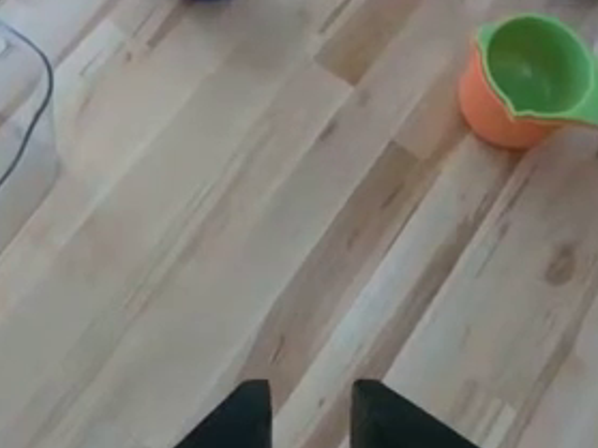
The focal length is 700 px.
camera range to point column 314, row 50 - 21 inches
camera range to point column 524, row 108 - 21 inches
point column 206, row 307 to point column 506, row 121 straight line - 9 inches
